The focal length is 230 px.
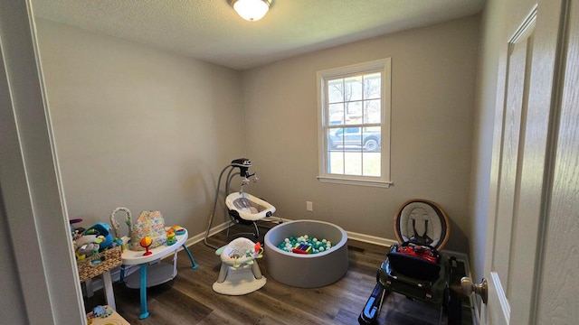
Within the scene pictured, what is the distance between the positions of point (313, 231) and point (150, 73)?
262 cm

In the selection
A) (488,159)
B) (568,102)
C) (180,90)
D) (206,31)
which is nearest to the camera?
(568,102)

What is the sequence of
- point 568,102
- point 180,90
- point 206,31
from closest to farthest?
point 568,102 < point 206,31 < point 180,90

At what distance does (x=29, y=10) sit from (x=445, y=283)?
2219 millimetres

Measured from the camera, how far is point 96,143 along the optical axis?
221cm

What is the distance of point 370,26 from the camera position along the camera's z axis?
2346 millimetres

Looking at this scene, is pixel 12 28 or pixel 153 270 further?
pixel 153 270

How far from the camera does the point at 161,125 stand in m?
2.71

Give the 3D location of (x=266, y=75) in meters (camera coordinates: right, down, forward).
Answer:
(-0.34, -1.29, 3.45)

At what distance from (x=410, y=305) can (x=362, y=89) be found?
7.45 ft

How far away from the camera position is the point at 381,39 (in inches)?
102

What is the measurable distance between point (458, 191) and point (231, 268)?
93.9 inches

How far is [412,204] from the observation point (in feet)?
8.17

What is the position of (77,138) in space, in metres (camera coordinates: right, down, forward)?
(-1.90, -0.21, 2.09)

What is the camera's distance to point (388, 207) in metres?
2.78

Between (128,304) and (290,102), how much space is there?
2.81m

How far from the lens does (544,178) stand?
0.42m

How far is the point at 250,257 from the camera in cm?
219

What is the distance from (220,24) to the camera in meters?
2.16

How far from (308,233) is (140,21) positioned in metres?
2.76

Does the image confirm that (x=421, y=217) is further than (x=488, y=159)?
Yes

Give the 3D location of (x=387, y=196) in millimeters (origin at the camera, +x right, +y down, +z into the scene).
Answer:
(1163, 402, 2773)

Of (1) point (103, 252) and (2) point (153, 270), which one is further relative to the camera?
(2) point (153, 270)
